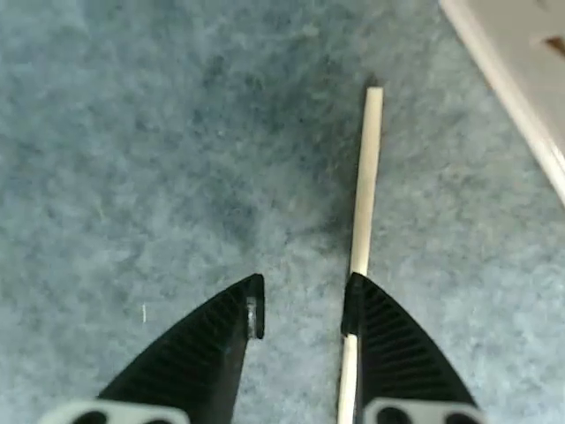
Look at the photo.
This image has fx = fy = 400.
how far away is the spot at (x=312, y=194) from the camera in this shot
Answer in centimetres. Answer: 13cm.
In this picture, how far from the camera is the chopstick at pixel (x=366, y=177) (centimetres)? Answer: 12cm.
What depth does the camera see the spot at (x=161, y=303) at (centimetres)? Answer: 14cm.
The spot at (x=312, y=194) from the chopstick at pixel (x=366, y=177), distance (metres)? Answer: 0.02m.
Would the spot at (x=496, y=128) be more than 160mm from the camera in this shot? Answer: Nope.
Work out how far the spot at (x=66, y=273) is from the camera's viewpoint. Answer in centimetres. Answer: 14cm.
